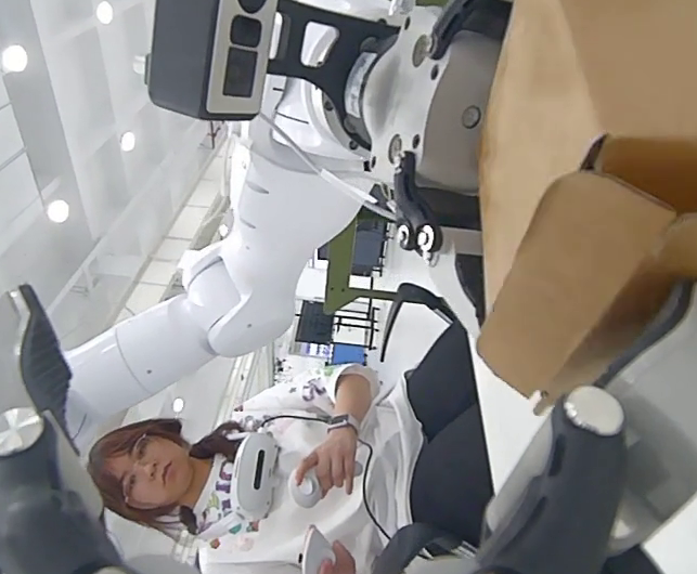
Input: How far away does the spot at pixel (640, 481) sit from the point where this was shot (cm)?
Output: 7.5
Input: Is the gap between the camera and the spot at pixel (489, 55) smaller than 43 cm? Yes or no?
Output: yes
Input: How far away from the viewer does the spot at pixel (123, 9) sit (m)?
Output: 5.175
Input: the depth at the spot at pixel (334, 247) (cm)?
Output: 105.1
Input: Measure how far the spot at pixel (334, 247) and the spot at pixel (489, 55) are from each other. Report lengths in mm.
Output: 882
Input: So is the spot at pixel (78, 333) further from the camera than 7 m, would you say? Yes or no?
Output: no
